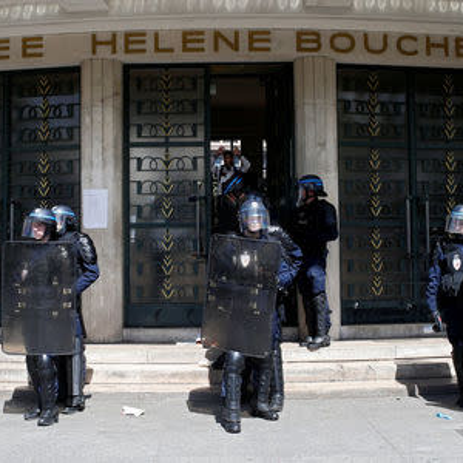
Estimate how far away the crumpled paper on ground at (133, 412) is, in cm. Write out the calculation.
Edge pixels: (121, 409), (144, 413)
Actual size: about 21.1 cm
Size in the image = sqrt((144 - 121)^2 + (413 - 409)^2) = 23 px
Focal length: about 660 px
Depth = focal length * actual size / size in the image = 660 * 21.1 / 23 = 605.5 cm
